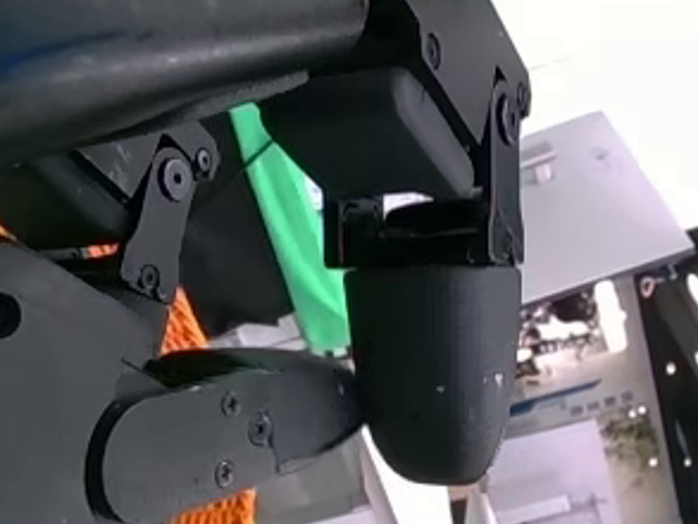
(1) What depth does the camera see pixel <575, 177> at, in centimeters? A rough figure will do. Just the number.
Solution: 163
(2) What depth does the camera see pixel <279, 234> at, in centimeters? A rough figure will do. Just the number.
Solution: 105
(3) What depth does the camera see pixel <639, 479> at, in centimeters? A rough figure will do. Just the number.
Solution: 577
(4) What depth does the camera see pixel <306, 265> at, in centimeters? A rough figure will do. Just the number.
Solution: 107
